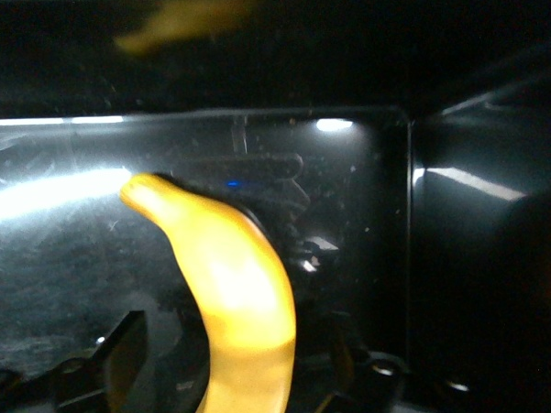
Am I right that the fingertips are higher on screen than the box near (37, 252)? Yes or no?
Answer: No
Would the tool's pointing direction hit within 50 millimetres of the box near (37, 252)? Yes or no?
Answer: No
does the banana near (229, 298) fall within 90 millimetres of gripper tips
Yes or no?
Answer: Yes
